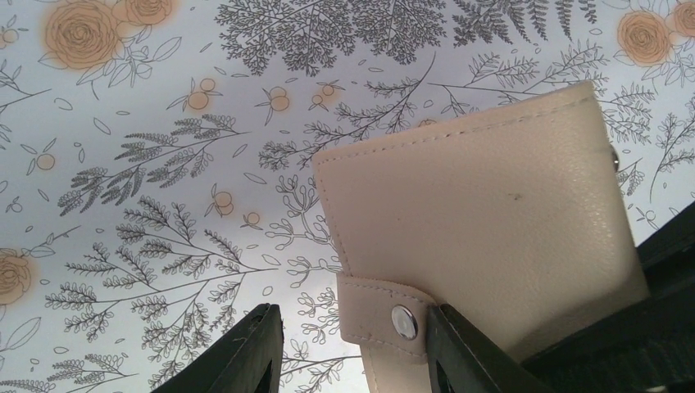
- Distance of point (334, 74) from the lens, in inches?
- Maybe 8.6 in.
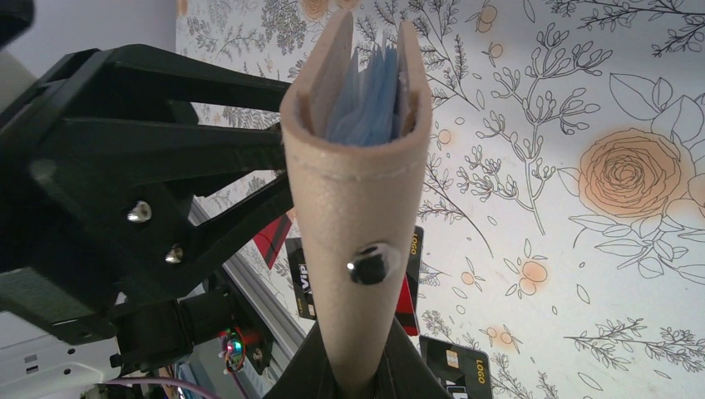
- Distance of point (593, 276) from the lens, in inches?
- Maybe 6.8 in.
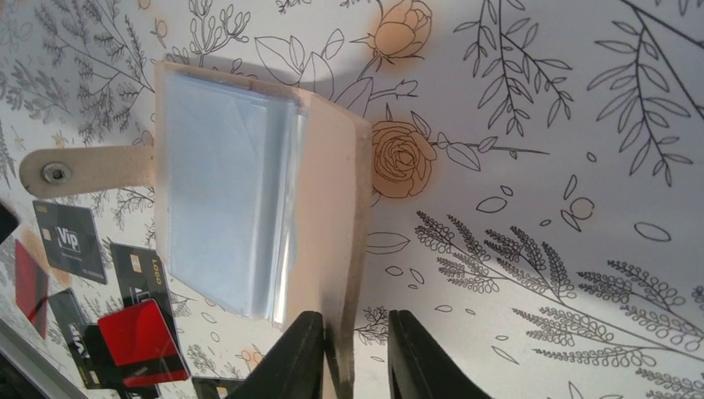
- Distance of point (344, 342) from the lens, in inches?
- Maybe 3.6 in.
